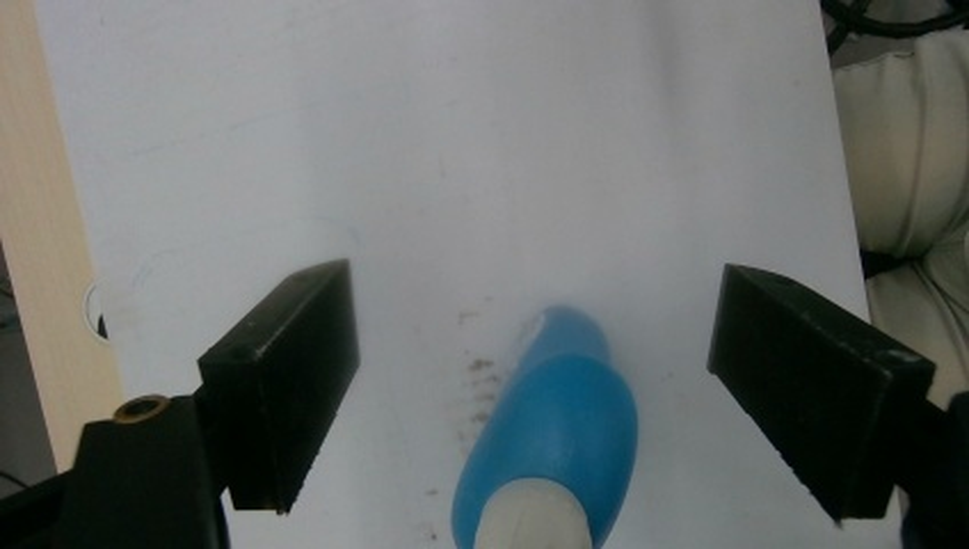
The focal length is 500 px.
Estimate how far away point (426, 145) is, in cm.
31.8
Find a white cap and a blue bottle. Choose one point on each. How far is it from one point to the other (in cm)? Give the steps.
White cap: pixel (533, 515), depth ~ 13.3 cm
Blue bottle: pixel (547, 474), depth ~ 14.8 cm
Difference in the image plane ~ 0.8 cm
Depth difference = 14.8 - 13.3 = 1.5 cm
Total distance = sqrt(difference in the image plane**2 + depth difference**2) = sqrt(0.8**2 + 1.5**2) = 1.7 cm
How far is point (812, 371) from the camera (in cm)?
7.7
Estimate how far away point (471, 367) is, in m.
0.325
